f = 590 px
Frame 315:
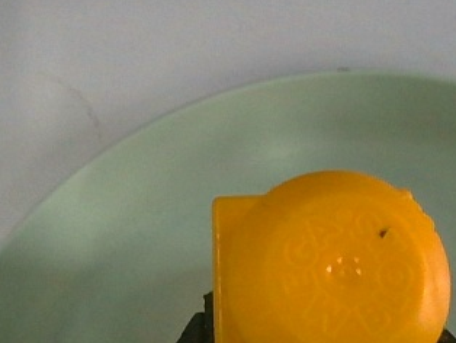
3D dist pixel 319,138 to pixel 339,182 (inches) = 2.6
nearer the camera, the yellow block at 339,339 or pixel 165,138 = yellow block at 339,339
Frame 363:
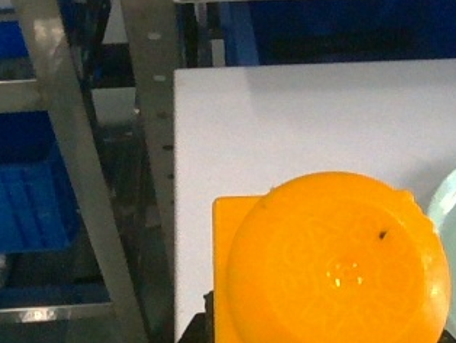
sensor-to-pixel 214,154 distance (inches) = 15.4
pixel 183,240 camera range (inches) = 13.3
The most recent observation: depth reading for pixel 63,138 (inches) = 24.1
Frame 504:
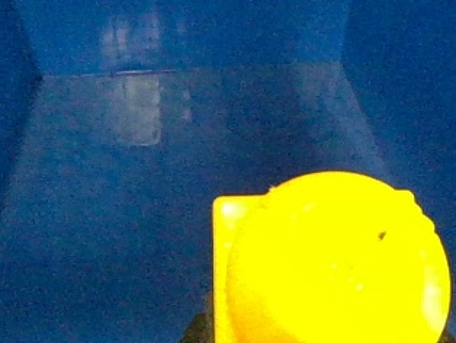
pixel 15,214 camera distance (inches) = 17.9
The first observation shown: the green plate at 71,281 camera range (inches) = 5.0
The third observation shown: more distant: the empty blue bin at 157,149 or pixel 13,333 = empty blue bin at 157,149
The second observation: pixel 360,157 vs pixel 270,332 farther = pixel 360,157
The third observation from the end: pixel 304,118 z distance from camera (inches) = 5.4
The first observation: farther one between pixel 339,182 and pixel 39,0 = pixel 39,0
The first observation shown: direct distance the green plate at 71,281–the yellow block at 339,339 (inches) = 3.0
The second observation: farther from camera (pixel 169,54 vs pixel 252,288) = pixel 169,54
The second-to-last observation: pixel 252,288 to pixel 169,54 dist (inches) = 16.9
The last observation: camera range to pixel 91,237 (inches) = 17.1
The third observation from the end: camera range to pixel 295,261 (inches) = 2.8
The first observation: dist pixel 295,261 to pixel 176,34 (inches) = 4.3
